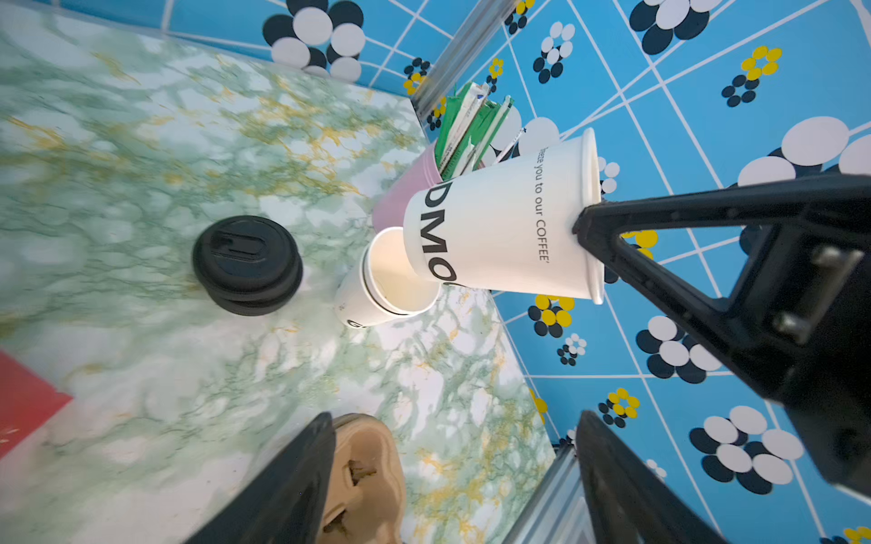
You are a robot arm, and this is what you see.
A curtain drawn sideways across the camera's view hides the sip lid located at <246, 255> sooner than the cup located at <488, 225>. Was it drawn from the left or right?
left
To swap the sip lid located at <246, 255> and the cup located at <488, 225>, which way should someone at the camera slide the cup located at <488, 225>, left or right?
left
